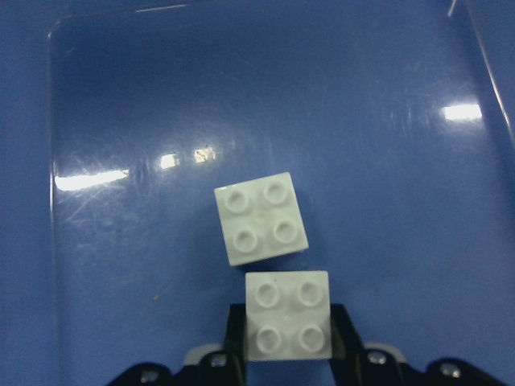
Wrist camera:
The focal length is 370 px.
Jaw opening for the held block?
Around 3.2 cm.
